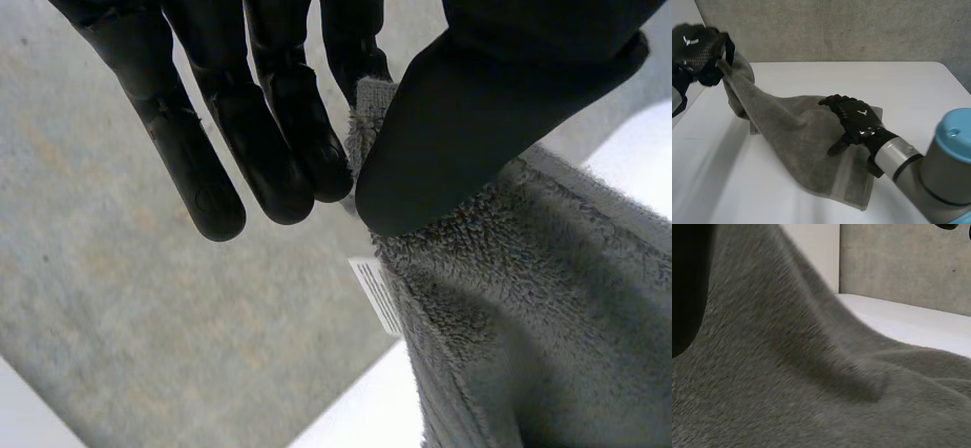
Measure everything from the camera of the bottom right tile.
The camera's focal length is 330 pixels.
The camera sees the spot at pixel x=961, y=288 at a depth of 72.6 cm.
The depth of the spot at pixel x=887, y=280 is 87.5 cm.
The z-distance from the camera to the spot at pixel x=913, y=271 is 80.7 cm.
Comparing the spot at pixel x=941, y=338 with the spot at pixel x=899, y=304, the object at greater depth is the spot at pixel x=899, y=304.
The distance between the lens and the spot at pixel x=933, y=274 is 77.0 cm.
